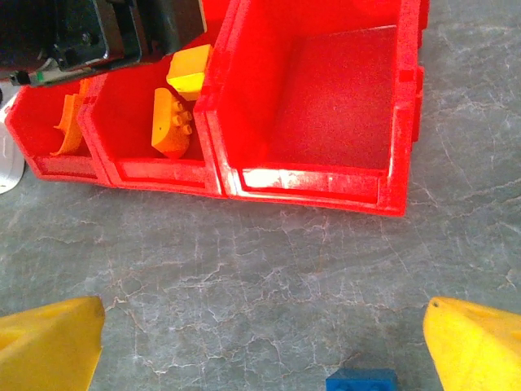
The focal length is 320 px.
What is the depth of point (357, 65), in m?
0.262
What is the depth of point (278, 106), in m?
0.272
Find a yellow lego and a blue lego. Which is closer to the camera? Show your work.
Yellow lego: pixel (189, 64), depth ≈ 27.6 cm
Blue lego: pixel (344, 379), depth ≈ 15.8 cm
Comparison: 15.8 < 27.6
Closer: blue lego
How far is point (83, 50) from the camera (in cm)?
14.2
